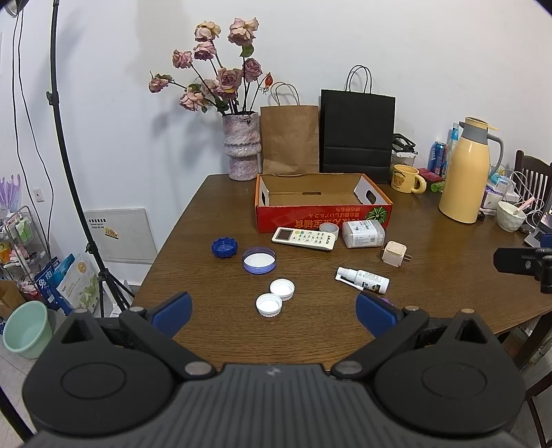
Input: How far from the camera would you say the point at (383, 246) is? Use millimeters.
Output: That's 549 millimeters.
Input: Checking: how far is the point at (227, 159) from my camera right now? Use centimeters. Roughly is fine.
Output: The point at (227, 159) sits about 98 centimeters away.
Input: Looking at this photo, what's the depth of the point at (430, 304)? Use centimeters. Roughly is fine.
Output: About 39 centimeters.
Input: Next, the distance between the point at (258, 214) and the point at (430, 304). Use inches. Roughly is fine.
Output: They're about 16 inches apart.
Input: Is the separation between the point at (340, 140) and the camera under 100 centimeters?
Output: Yes.
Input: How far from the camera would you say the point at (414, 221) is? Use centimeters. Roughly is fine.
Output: It's 64 centimeters away.
